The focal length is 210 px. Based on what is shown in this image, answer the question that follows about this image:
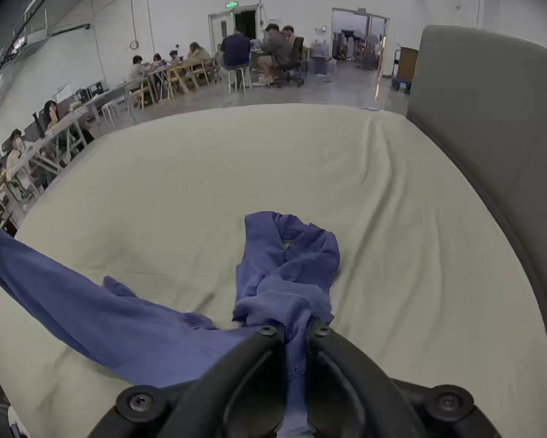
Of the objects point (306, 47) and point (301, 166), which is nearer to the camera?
point (301, 166)

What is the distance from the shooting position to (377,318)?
0.26 m

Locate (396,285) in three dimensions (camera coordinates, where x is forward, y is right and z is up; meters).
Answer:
(0.287, 0.200, -0.109)

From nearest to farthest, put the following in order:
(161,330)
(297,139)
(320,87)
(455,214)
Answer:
(161,330), (455,214), (297,139), (320,87)

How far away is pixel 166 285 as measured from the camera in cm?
32.4

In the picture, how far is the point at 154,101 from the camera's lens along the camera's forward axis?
3.83m

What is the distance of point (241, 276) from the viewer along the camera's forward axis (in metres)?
0.31

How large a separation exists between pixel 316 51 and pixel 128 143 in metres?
5.86

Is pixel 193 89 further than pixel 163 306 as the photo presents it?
Yes

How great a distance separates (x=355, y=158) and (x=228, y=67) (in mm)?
3436

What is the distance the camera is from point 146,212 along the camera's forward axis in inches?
18.25

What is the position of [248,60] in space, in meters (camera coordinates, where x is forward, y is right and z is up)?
(2.825, -0.471, 2.630)

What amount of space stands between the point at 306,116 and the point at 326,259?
0.72 meters

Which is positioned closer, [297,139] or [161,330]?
[161,330]

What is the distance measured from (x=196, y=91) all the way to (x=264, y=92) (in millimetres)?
1866

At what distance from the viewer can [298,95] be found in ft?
9.54

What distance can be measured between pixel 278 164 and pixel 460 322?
1.785 ft

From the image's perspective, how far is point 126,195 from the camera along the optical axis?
53.2 centimetres

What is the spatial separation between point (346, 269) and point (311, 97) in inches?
125.89

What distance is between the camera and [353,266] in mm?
322

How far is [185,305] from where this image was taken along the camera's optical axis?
29.8 cm

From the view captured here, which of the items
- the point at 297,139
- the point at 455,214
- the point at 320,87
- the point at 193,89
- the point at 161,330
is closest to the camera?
the point at 161,330

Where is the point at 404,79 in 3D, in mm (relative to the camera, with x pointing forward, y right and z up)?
(3445, 2904, 3300)
